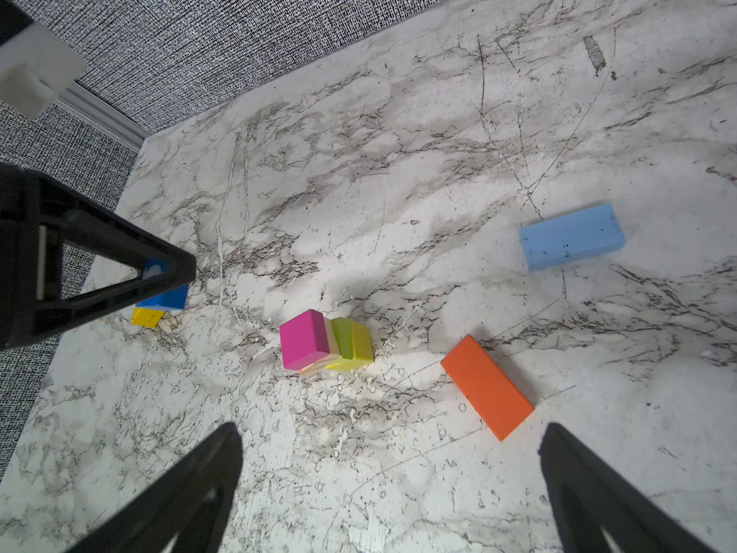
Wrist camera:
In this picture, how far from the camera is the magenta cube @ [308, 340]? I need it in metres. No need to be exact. 0.21 m.
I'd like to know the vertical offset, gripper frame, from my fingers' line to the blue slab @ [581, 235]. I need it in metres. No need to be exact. Up 0.01 m.
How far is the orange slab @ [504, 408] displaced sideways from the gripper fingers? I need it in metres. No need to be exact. Right 0.07 m.
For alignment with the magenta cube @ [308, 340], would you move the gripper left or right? Left.
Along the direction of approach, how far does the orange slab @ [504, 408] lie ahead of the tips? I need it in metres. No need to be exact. 0.08 m.
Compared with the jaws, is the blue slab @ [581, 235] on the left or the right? Right.
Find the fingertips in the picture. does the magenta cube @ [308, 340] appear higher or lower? Higher.
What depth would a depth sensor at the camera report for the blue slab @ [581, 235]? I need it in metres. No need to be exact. 0.21 m.
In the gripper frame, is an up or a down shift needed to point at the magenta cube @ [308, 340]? Down.
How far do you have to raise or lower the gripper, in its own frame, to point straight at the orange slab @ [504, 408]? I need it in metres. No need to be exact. Down 0.08 m.
